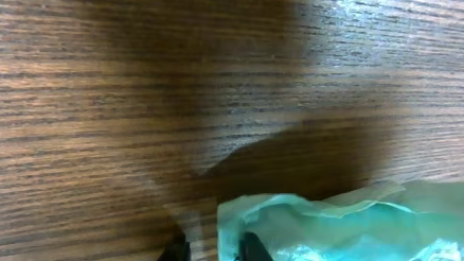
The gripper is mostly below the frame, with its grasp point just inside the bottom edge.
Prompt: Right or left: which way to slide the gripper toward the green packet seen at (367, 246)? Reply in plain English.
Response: Easy: right.

